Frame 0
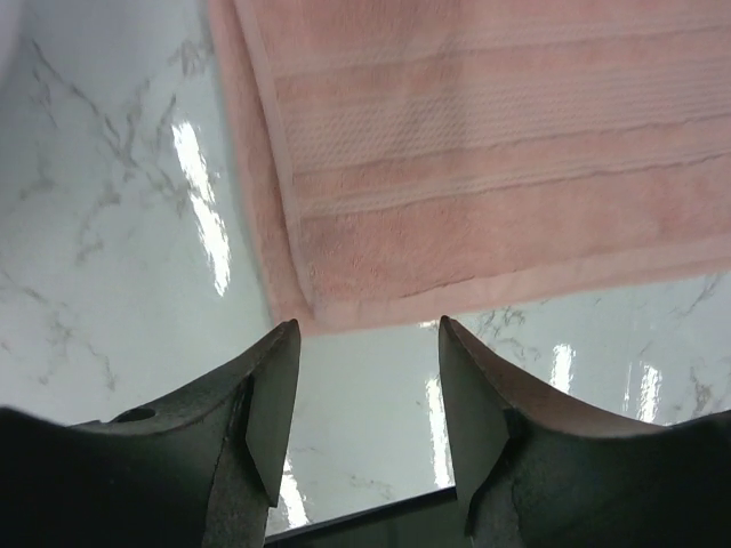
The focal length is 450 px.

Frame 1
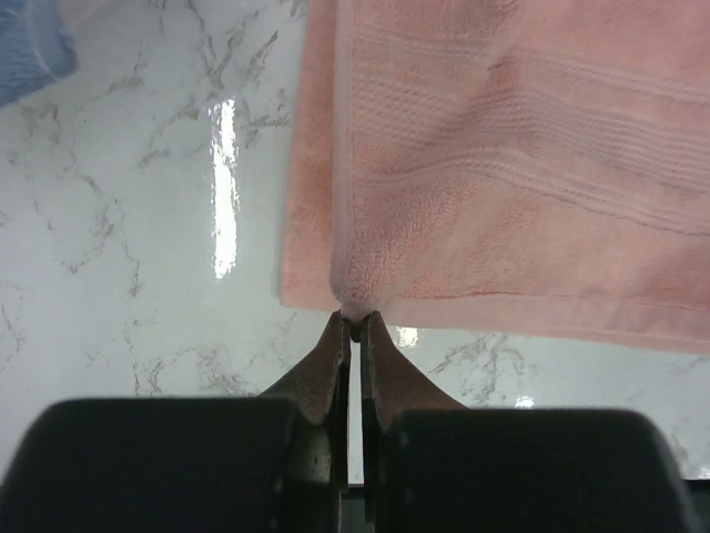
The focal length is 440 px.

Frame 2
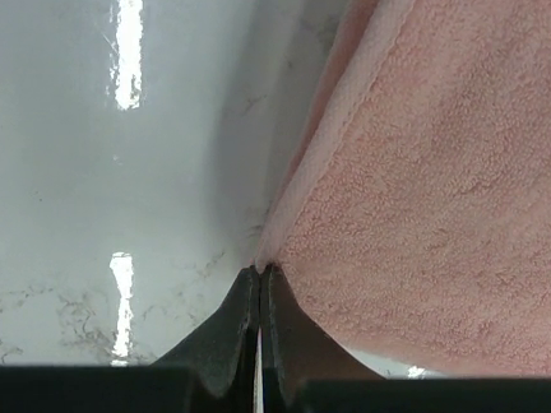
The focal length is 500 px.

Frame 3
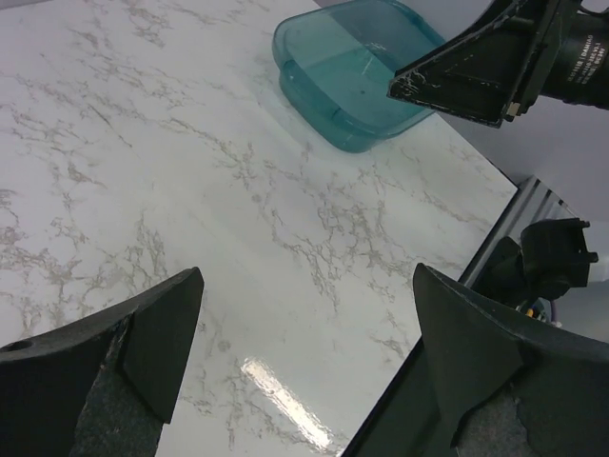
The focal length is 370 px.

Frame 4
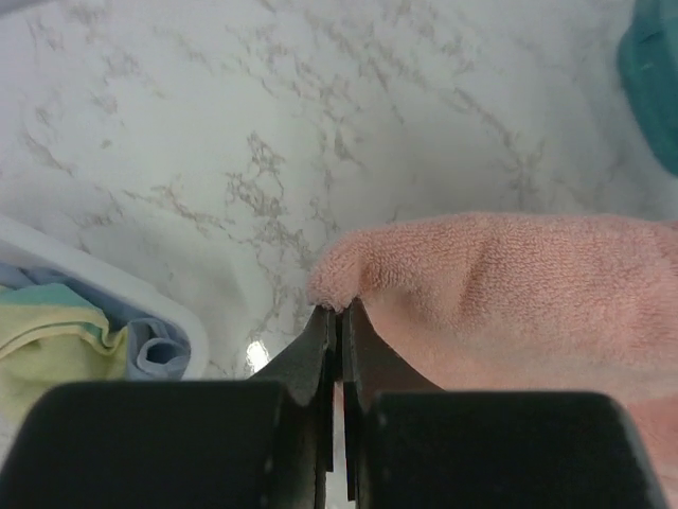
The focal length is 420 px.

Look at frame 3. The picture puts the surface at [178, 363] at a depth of 12.2 centimetres.
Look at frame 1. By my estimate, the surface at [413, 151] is 17.6 centimetres from the camera.
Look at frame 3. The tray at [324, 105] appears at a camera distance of 51.4 centimetres.
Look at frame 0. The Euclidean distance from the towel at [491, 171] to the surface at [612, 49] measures 8.5 centimetres.
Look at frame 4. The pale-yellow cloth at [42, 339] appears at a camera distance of 29.9 centimetres.
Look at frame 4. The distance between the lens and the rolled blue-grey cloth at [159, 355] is 34.0 centimetres.
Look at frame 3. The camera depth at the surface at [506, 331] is 8.4 centimetres.
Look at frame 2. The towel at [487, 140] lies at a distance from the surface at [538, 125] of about 1.4 centimetres.
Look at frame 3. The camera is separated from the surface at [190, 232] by 44.3 centimetres.
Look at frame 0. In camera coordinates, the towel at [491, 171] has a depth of 23.4 centimetres.
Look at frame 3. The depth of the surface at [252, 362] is 40.0 centimetres.
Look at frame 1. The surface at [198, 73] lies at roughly 20.1 centimetres from the camera.
